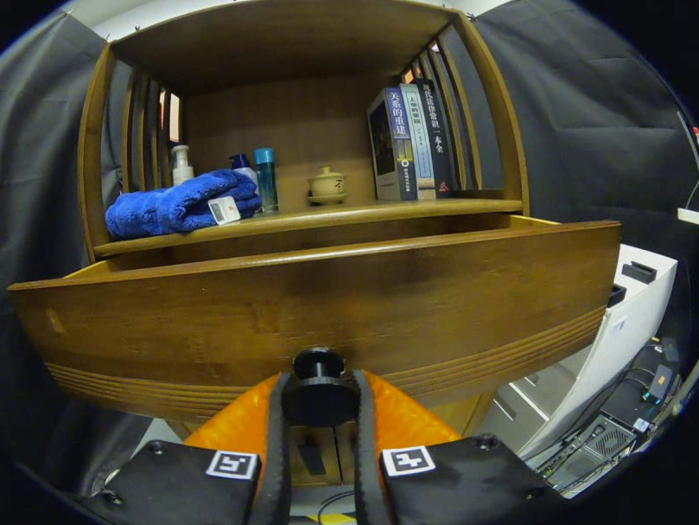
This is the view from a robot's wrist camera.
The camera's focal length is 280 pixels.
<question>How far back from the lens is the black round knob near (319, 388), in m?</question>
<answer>about 0.112 m</answer>
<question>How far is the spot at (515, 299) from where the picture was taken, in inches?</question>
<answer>about 6.7 in</answer>
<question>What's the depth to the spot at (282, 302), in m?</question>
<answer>about 0.147 m</answer>
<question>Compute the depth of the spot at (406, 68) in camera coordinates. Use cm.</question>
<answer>about 52.3 cm</answer>
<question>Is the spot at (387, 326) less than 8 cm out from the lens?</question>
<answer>no</answer>
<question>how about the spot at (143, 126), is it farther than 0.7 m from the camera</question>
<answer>no</answer>
